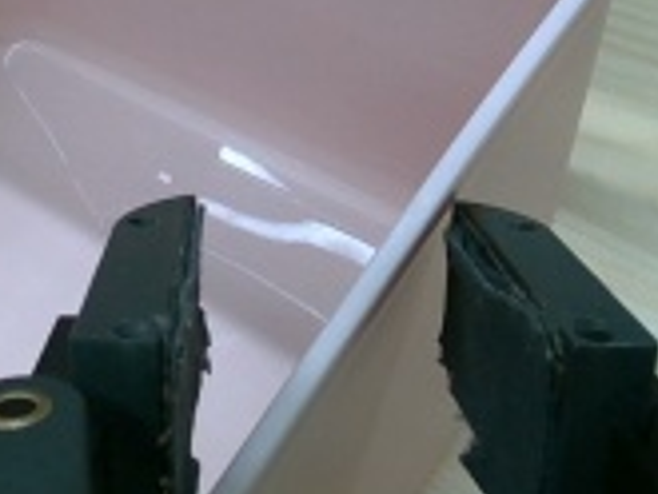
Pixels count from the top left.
Comparing point (161, 245) with point (65, 193), the nearer to the camera is point (161, 245).
distance from point (452, 45) to point (65, 193) is roughly thirteen centimetres
The camera depth at point (141, 328) is seven centimetres.
Weighing point (452, 45) against the box wall @ (484, 137) for camera distance, the nearer is the box wall @ (484, 137).
In camera coordinates, point (636, 17) has a depth of twenty-nine centimetres.
